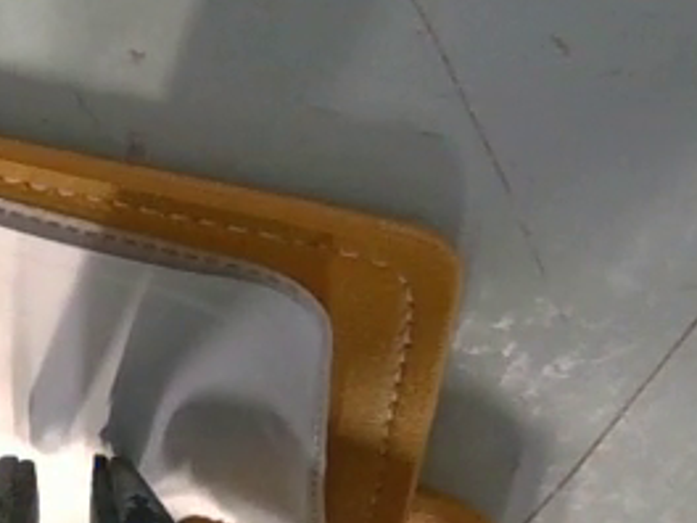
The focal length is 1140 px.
distance from camera to the spot at pixel 413,328 in meters? Digits only. Answer: 0.118
Is the spot at pixel 162,96 nearer to the point the photo was taken from than the spot at pixel 138,368? Write 1 for yes and 0 for no. Answer: 1
Estimate the distance between the camera and the spot at pixel 360,349. Use meters. Digits only. Answer: 0.122
Say the depth of the spot at pixel 6,154. Use meters. Digits only. Answer: 0.116
What's the z-distance of the spot at pixel 587,460 from the camera in meters? Digits only. Answer: 0.128
Estimate the camera's range to the spot at pixel 492,217. Use meters. Digits only. Answer: 0.110
how far is the spot at pixel 587,460 from the spot at pixel 162,96 in real life
Use meters. Digits only. Answer: 0.059
